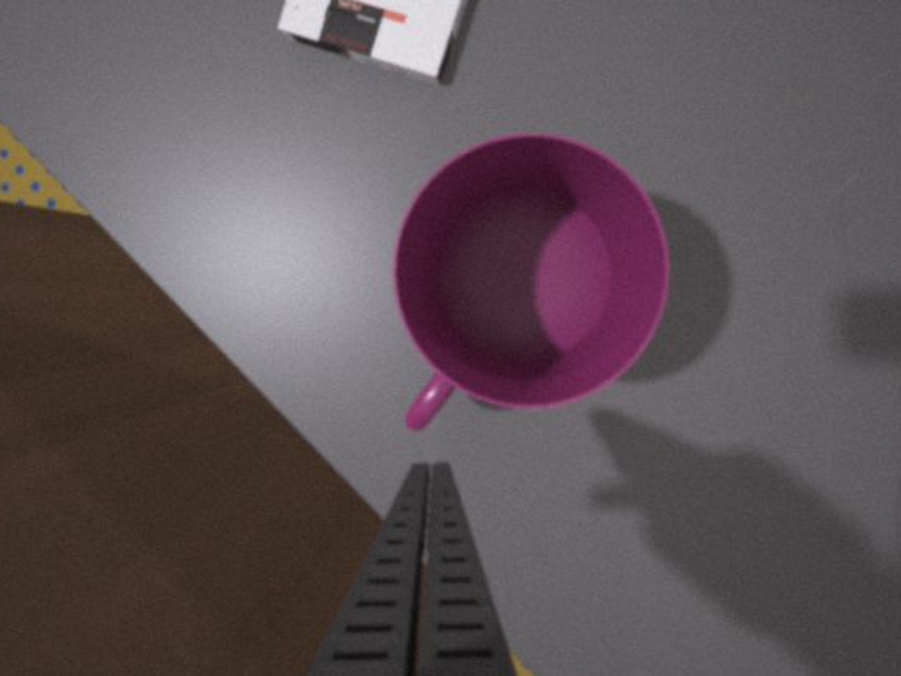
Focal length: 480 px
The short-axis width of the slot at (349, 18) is 0.6 cm.
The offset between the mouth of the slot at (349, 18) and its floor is 0.3 cm.
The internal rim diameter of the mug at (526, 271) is 9.0 cm.
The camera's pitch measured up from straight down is 10 deg.
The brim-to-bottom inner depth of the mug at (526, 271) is 8.3 cm.
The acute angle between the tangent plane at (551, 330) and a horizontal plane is 0 deg.
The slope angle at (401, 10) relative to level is 0 deg.
